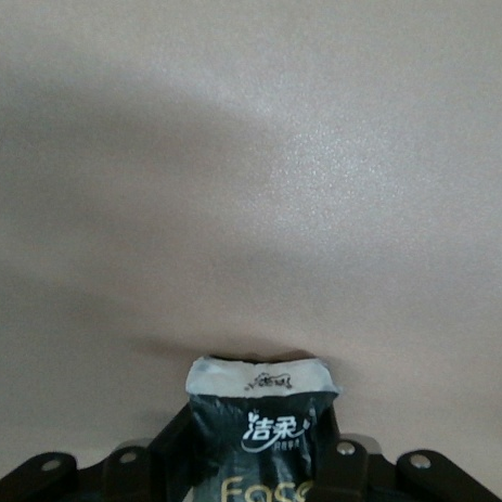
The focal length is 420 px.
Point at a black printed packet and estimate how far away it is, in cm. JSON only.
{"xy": [262, 439], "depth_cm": 12.7}
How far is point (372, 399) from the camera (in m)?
0.161
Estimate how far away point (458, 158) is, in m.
0.144
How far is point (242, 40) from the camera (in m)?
0.121
